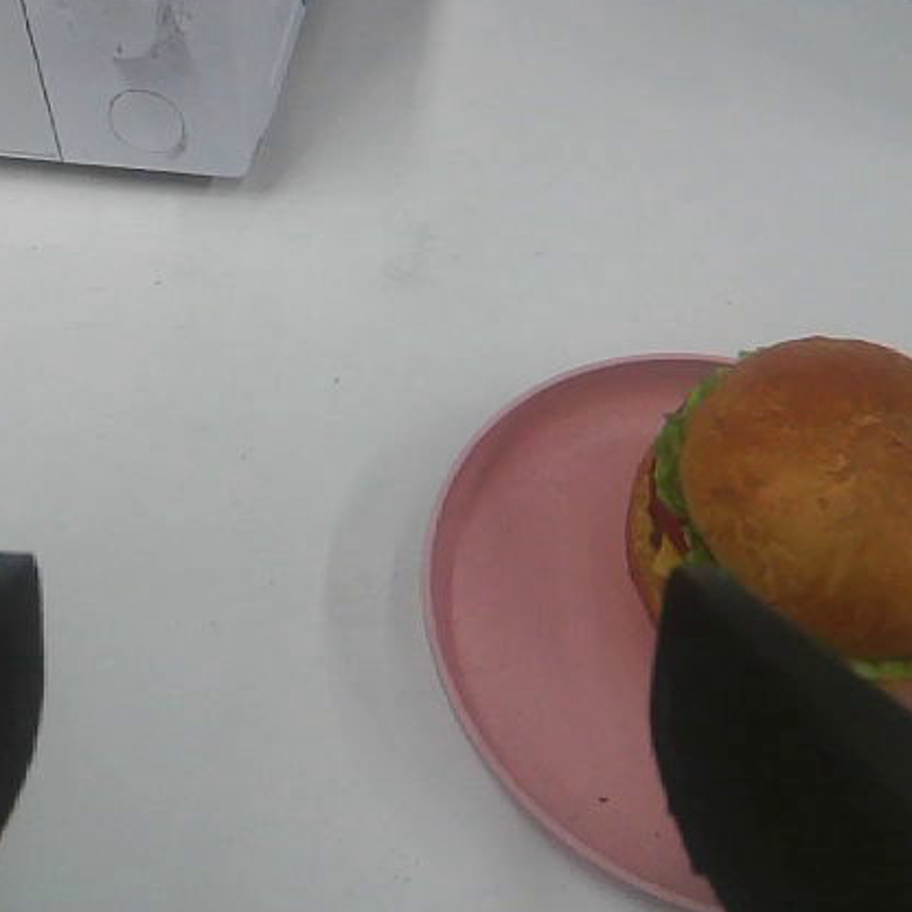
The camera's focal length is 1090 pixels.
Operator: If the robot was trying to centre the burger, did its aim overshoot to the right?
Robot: No.
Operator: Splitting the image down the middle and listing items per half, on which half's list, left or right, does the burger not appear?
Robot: Left.
